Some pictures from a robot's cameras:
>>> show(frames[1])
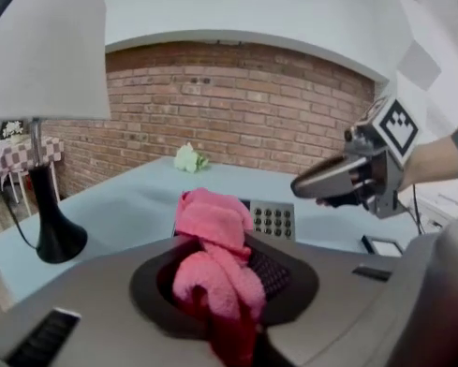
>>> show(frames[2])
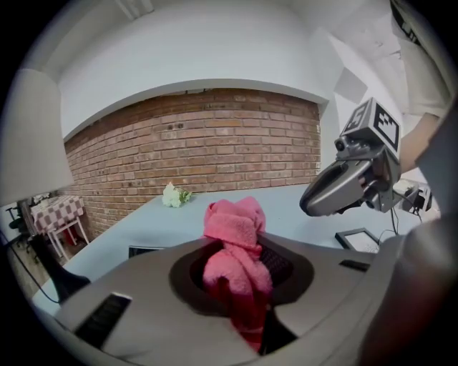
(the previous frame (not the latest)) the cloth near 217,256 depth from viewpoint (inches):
3.1
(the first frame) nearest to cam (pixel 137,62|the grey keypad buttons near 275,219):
grey keypad buttons near 275,219
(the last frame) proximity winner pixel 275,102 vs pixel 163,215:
pixel 163,215
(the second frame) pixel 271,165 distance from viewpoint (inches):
27.7
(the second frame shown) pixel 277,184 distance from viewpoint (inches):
28.8
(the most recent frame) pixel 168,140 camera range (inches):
23.8
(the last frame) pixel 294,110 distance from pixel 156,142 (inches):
39.1
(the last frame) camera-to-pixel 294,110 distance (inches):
25.5
